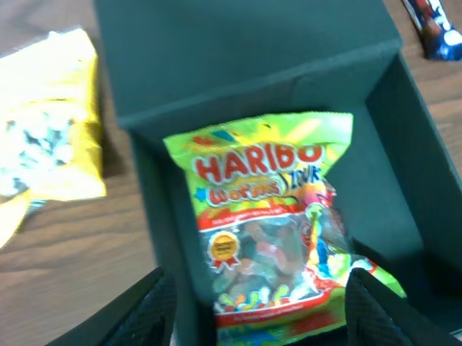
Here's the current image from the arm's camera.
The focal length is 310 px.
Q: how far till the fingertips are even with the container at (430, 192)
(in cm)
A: 13
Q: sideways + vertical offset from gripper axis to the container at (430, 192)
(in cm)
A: right: 13; down: 4
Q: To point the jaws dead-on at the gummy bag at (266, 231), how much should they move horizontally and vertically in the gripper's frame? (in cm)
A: right: 1; down: 7
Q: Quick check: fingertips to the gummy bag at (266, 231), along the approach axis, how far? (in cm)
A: 13
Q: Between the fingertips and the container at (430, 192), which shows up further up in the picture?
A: the container at (430, 192)
